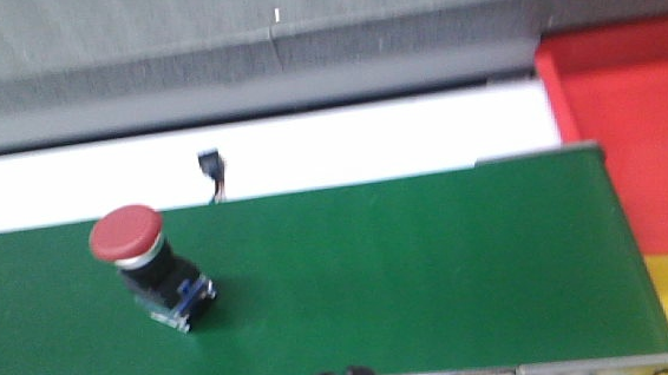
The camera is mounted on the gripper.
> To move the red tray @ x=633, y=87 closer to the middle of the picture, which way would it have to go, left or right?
left
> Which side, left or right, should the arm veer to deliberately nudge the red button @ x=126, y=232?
left
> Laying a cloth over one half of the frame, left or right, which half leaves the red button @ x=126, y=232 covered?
left
